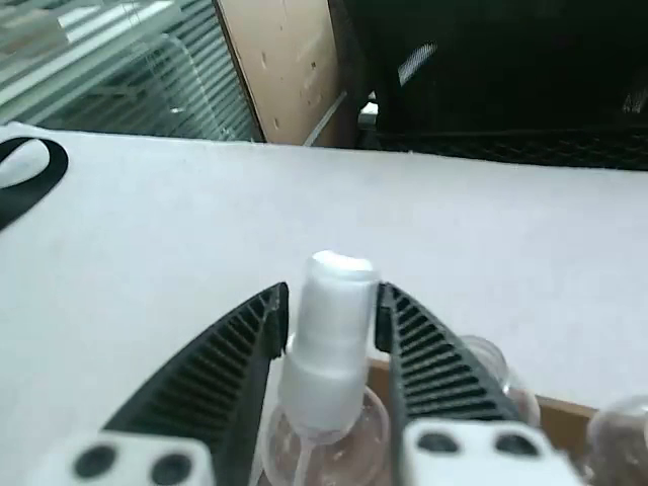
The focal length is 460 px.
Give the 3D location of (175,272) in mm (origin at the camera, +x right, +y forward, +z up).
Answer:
(-124, 360, -23)

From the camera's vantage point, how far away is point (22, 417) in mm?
280

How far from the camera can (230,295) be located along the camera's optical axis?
0.33m

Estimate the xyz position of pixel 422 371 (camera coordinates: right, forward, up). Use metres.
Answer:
(0.020, 0.101, -0.028)

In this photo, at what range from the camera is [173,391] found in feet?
0.30

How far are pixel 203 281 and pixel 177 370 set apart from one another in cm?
25.8

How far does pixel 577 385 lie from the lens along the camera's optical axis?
9.55 inches

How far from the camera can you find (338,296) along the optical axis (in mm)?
130

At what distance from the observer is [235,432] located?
0.09 m

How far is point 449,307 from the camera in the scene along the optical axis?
295 mm

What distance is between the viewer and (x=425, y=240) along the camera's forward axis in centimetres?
34.2

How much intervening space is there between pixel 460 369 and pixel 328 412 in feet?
0.17

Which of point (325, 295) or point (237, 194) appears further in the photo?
point (237, 194)

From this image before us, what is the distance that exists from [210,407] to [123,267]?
31.5 cm

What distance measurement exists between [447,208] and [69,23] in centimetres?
68.6

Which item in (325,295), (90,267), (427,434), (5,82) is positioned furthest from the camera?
(5,82)

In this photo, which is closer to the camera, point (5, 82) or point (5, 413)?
point (5, 413)

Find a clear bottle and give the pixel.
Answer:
(324, 451)
